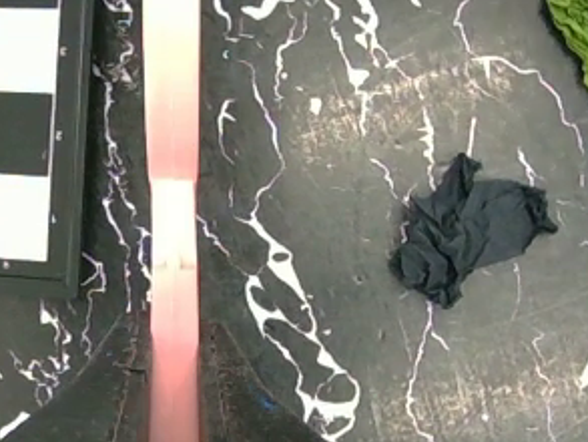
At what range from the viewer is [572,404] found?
33.6 centimetres

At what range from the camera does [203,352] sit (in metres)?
0.128

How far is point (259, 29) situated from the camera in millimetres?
341

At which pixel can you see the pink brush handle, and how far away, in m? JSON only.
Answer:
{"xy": [175, 157], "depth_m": 0.141}

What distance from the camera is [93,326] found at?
0.345 meters

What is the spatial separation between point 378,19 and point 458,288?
0.382ft

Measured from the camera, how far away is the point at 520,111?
0.337m

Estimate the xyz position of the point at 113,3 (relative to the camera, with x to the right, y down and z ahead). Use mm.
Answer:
(-80, -97, 343)

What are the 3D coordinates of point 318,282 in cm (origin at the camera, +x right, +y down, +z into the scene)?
(1.0, 2.6, 34.0)

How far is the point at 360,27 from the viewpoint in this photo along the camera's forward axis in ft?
1.112

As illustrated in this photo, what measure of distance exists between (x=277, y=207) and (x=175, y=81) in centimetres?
20.9

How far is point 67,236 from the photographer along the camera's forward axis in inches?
12.75

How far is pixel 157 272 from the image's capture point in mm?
133

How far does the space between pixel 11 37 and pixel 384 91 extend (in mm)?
160

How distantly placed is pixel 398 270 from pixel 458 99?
0.075 m
